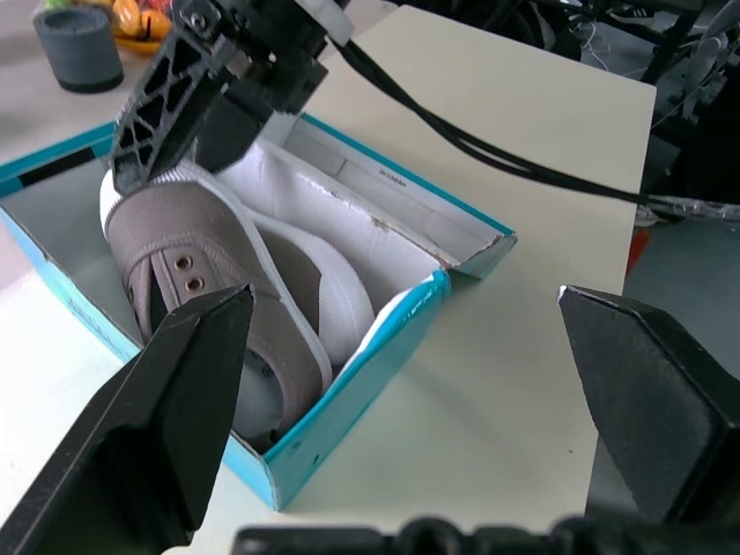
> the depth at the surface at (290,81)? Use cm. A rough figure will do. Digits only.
19
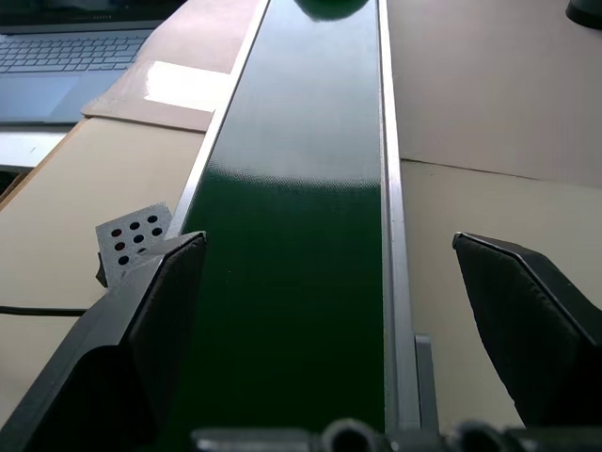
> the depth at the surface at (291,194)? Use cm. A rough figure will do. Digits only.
17
